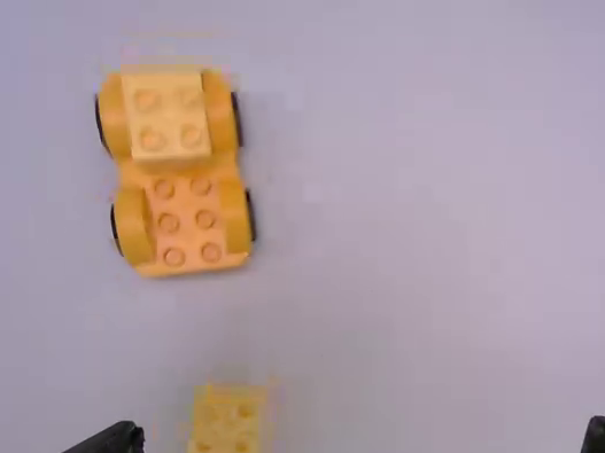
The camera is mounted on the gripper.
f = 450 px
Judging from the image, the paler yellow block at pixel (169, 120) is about 88 millimetres long.
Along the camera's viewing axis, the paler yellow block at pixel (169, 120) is 188 millimetres out.
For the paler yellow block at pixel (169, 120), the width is 51 millimetres.
